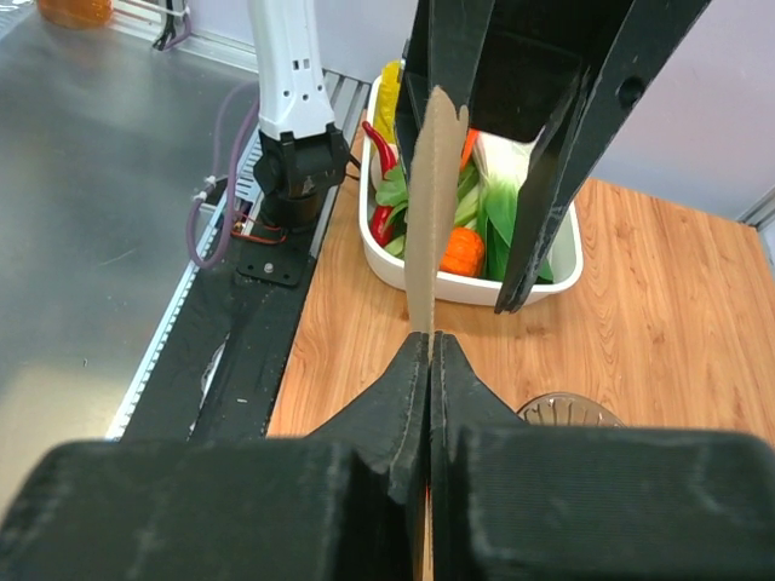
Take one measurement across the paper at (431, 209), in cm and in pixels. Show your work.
Actual span ~ 1.5 cm
Edge pixels: (408, 206), (453, 213)
Apparent span = sqrt((453 - 408)**2 + (213 - 206)**2) = 46 px
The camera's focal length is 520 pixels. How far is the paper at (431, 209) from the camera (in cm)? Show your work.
Depth = focal length * actual span / apparent span = 520 * 1.5 / 46 = 17.0 cm
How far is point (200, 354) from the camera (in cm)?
51.5
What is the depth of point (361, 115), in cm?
78.2
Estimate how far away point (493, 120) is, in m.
0.21
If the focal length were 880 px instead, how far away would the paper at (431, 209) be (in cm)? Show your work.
Depth = focal length * actual span / apparent span = 880 * 1.5 / 46 = 28.7 cm
